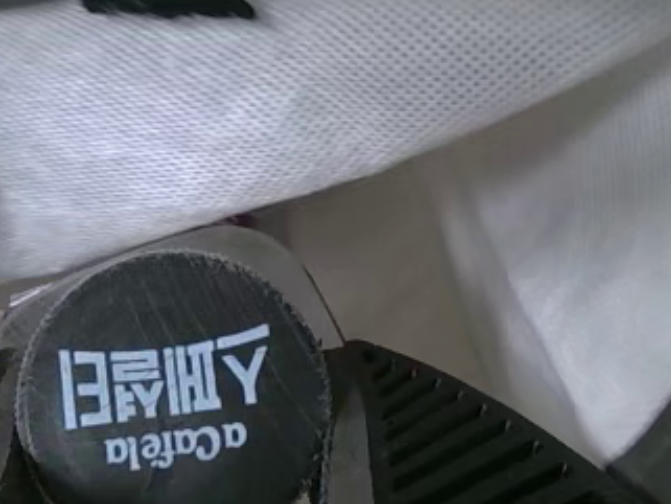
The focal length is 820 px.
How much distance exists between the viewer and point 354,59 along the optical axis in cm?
11.6

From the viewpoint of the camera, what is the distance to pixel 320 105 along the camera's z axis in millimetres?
122

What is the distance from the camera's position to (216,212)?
0.138 meters

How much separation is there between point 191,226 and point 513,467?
0.245 ft

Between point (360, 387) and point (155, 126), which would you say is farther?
point (155, 126)

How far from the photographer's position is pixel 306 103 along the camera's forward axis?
122 millimetres

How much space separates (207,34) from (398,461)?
0.213 ft

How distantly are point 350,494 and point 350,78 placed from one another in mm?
60

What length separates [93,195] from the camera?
0.453ft

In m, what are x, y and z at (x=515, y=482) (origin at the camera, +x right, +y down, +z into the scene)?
(0.019, 0.024, 0.087)

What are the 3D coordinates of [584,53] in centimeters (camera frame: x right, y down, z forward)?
(3.1, -2.5, 11.0)

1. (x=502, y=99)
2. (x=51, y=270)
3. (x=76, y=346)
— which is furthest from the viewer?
(x=51, y=270)

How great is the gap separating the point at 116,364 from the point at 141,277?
0.011m

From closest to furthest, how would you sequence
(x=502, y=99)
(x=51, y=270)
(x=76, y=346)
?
(x=76, y=346) < (x=502, y=99) < (x=51, y=270)

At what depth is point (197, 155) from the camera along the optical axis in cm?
13.1

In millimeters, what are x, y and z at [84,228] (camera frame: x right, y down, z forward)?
(-45, -4, 143)

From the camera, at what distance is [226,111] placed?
0.412 ft

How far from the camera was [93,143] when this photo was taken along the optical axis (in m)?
0.133

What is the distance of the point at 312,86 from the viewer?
0.120 m

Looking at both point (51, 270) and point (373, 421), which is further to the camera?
point (51, 270)

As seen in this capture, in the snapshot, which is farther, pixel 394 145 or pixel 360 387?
pixel 394 145

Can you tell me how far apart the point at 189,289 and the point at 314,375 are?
1.8cm

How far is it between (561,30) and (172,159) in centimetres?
6.1
